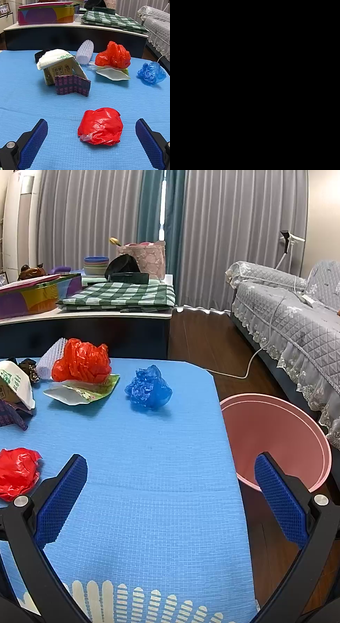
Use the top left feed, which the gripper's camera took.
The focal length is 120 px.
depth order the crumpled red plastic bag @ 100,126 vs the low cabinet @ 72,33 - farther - The low cabinet
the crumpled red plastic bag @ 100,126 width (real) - 0.075 meters
